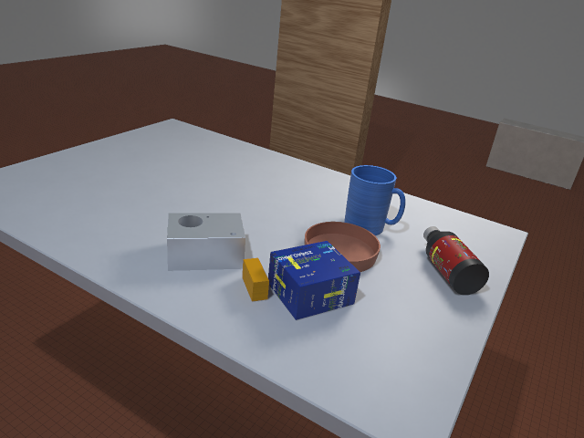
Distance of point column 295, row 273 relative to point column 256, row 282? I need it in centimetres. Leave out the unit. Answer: 5.9
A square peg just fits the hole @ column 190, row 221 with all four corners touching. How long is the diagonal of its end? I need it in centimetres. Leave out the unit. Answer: 4.0
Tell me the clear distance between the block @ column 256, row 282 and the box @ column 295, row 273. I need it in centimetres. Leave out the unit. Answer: 1.1
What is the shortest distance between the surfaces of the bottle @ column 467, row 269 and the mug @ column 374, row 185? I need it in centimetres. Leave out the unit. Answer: 5.0
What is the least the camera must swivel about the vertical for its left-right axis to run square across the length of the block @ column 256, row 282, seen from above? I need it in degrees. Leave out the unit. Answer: 22
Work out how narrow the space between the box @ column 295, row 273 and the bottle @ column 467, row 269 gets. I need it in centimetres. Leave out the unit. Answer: 16.4
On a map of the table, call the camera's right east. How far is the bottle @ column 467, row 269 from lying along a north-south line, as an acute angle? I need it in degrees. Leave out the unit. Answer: 15
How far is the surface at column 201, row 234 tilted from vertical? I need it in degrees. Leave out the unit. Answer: 88
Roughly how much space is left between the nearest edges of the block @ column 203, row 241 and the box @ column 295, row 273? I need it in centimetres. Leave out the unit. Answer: 5.3
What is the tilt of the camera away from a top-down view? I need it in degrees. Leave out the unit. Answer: 61
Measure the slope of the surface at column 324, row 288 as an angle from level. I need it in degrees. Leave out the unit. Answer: 90
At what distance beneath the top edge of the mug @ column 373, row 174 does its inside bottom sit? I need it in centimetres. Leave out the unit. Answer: 10.7
